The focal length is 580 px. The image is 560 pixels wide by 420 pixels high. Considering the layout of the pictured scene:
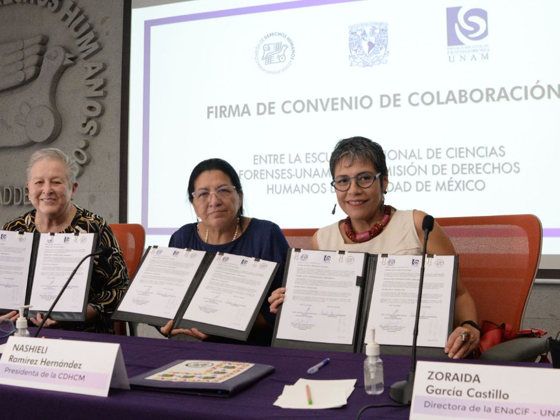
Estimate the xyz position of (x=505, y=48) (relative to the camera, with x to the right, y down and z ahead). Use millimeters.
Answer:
(1318, -947, 3455)

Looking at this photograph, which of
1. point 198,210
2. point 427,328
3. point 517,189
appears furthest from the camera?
point 517,189

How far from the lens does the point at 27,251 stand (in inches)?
90.9

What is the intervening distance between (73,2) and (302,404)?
4223 mm

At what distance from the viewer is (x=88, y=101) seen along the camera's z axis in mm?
4428

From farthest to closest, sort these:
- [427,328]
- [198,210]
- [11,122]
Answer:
1. [11,122]
2. [198,210]
3. [427,328]

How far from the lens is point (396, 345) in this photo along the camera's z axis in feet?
5.57

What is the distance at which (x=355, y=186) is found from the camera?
7.53 feet

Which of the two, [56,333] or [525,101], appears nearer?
[56,333]

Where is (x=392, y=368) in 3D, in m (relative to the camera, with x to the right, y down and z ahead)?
(0.29, 0.41, 1.53)

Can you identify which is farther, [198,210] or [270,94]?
[270,94]

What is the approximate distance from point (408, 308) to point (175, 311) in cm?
79

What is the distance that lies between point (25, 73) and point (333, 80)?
2535 millimetres

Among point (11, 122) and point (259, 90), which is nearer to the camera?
point (259, 90)

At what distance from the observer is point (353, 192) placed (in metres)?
2.30

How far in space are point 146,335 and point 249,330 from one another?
8.78ft

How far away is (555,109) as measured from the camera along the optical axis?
3.35 m

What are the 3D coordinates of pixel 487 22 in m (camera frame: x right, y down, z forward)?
(1.22, -1.11, 3.49)

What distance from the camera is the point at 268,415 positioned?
1139mm

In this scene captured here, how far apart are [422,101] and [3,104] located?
3.38 metres

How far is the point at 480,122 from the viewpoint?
3485 mm

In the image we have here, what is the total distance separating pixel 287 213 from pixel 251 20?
1355 millimetres

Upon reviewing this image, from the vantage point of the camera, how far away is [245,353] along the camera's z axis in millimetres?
1717
